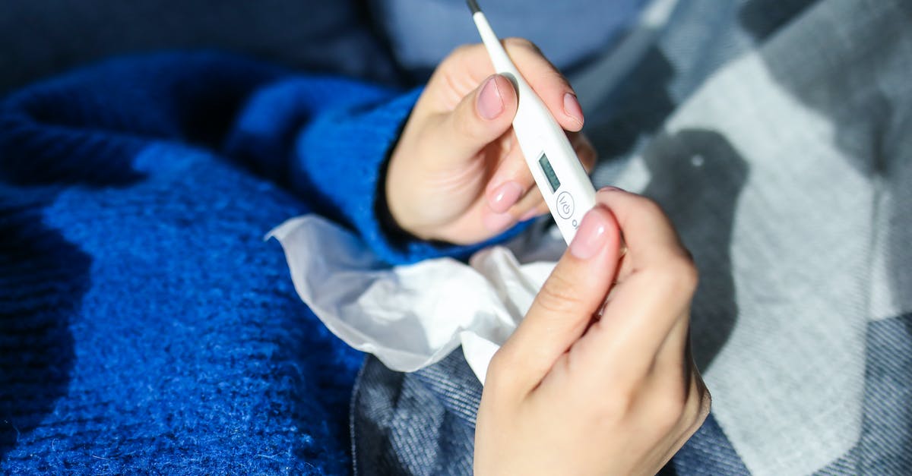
Comparing the surface at (751,120) with the surface at (200,370), the nearer to the camera is the surface at (200,370).
The white tissue is at a depth of 409 millimetres.
The estimated depth of the surface at (744,52) from the camera is 443 millimetres.
The camera is separated from the surface at (380,178) by 423 millimetres.
